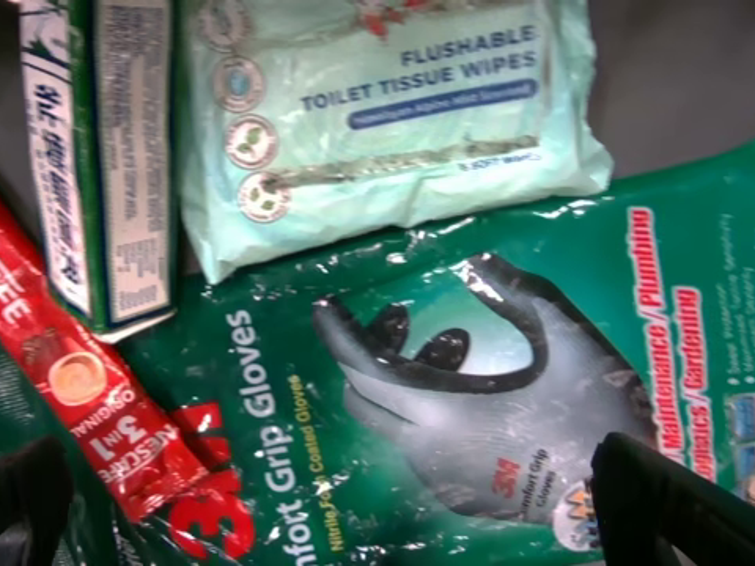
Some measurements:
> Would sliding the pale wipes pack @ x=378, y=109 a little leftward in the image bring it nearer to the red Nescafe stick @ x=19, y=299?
yes
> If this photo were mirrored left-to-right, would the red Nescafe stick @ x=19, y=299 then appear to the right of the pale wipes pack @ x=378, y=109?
yes
